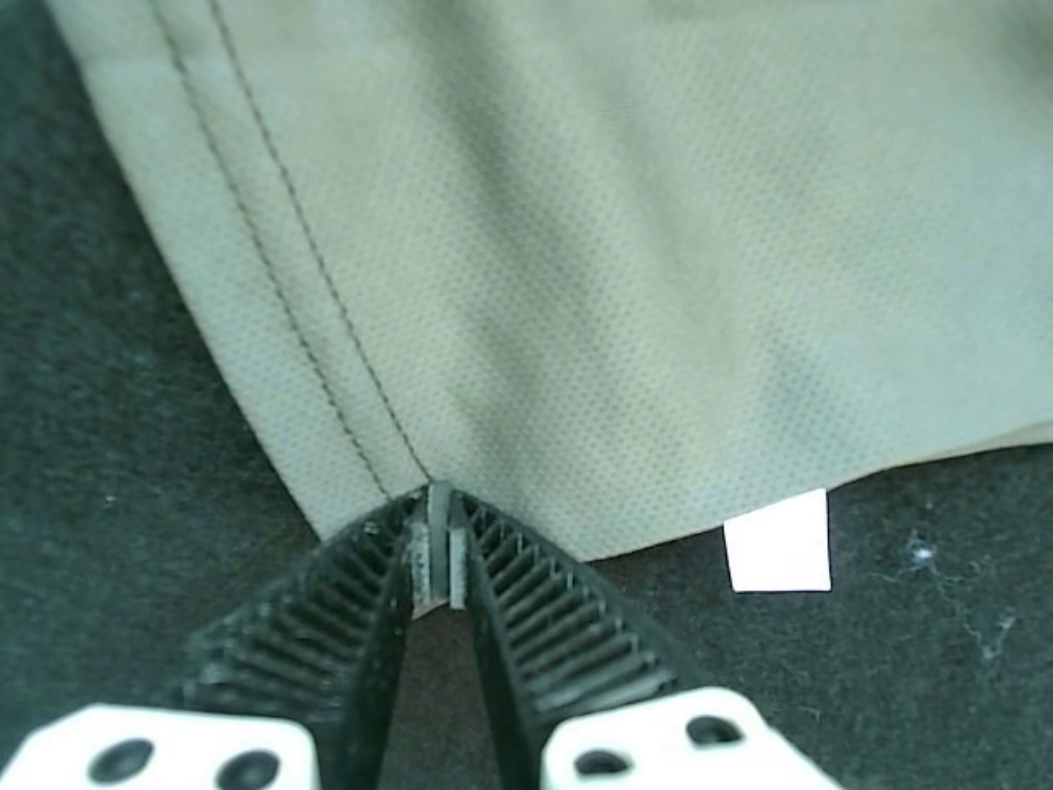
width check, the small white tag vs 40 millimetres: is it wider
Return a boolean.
false
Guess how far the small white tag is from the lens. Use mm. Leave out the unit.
151
